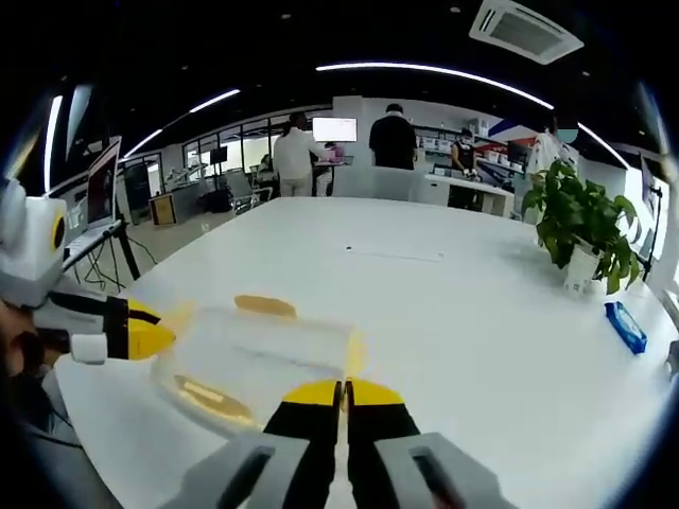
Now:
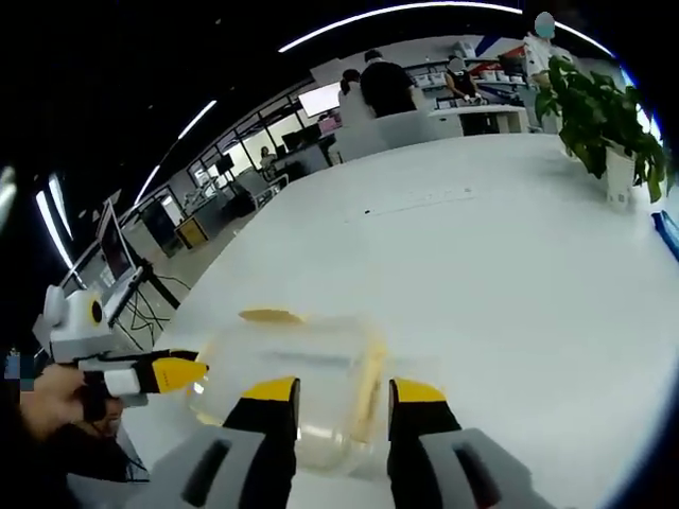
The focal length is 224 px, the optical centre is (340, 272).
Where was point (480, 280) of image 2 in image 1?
[437, 326]
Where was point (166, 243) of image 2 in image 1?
[137, 209]
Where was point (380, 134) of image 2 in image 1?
[373, 181]
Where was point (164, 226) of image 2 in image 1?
[141, 192]
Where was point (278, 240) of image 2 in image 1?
[259, 246]
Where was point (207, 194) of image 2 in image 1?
[191, 178]
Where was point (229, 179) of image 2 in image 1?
[216, 172]
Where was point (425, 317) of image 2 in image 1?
[388, 344]
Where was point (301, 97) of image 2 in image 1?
[315, 119]
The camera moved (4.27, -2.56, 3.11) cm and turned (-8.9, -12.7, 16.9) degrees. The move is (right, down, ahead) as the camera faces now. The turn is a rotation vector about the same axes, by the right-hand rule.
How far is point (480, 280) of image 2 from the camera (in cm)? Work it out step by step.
In image 1: (437, 326)
Lens distortion: too large to triangulate
Depth by eye ≈ 21.1 cm
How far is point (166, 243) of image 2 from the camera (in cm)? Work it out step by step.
In image 1: (137, 209)
Lens distortion: too large to triangulate
Depth by eye ≈ 435.9 cm
